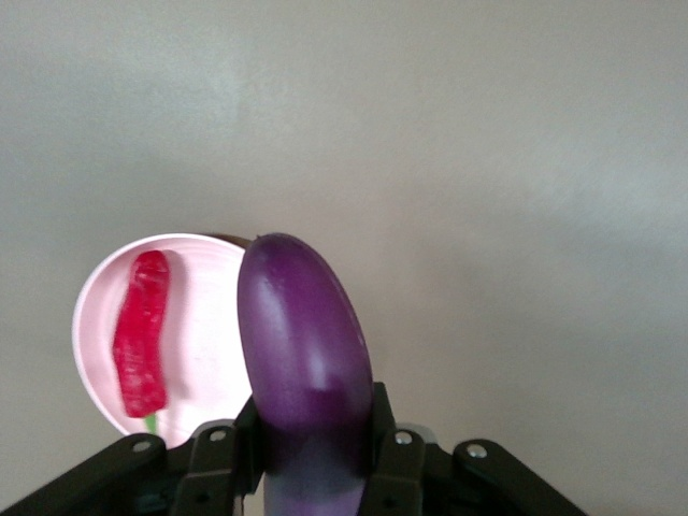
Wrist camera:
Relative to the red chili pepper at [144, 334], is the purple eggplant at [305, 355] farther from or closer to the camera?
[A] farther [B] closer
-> [B] closer
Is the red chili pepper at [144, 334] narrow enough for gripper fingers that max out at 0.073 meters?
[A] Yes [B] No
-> [A] Yes
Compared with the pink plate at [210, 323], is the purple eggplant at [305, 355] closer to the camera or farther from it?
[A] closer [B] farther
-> [A] closer
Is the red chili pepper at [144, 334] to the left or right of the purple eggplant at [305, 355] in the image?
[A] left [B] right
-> [A] left
